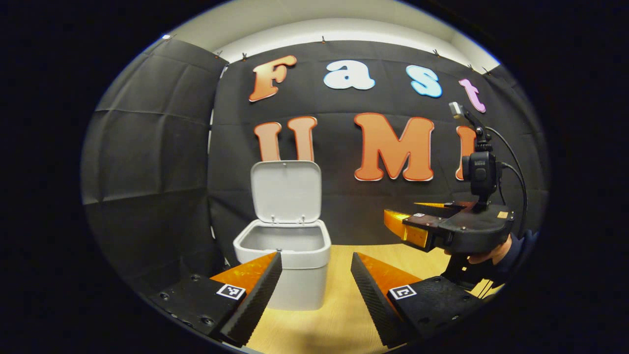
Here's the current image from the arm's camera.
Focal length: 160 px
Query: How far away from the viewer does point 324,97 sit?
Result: about 69.7 cm
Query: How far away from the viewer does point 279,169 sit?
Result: about 47.2 cm
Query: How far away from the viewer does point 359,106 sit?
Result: about 66.4 cm
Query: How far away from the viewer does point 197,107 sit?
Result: about 64.6 cm
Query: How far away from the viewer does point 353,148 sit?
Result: about 69.9 cm
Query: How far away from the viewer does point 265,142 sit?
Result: about 79.1 cm
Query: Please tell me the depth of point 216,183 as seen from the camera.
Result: about 79.5 cm
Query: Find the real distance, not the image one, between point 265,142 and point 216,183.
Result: about 40.2 cm
